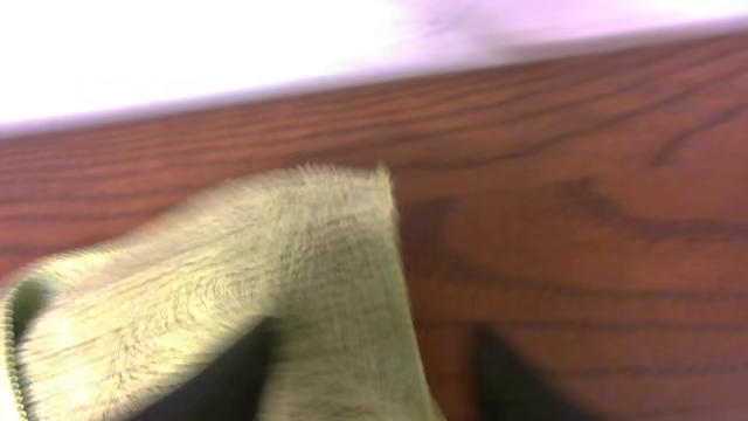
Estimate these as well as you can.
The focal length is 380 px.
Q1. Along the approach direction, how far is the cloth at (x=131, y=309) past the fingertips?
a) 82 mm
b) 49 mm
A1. b

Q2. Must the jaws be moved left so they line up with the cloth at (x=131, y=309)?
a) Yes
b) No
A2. a

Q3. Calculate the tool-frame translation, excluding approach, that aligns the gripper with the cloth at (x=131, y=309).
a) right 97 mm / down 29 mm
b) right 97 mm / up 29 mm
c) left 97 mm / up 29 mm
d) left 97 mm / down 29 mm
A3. d

